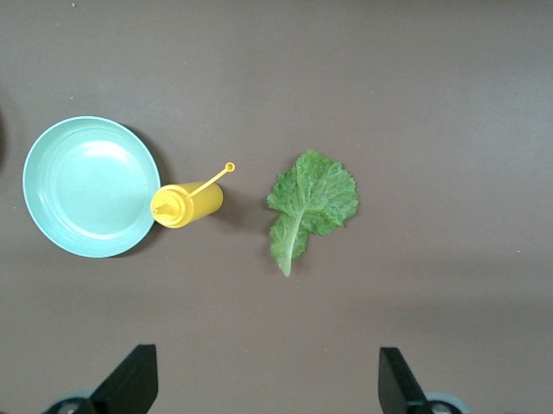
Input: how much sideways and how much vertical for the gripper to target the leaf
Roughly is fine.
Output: 4 cm to the right, 5 cm up
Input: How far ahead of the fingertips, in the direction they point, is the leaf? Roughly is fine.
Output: ~37 cm
